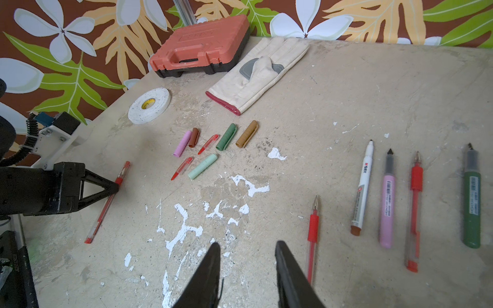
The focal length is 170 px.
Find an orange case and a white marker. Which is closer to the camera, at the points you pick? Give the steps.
Orange case: at (200, 45), depth ~ 45.7 cm
White marker: at (362, 186), depth ~ 21.7 cm
Compare the depths: 21.7 < 45.7
Closer to the camera: white marker
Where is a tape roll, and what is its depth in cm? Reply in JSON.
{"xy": [149, 105], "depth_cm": 46.5}
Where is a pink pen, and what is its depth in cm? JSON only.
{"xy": [387, 203], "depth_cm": 20.0}
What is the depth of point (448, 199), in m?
0.20
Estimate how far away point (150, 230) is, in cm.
27.5
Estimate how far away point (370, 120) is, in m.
0.27
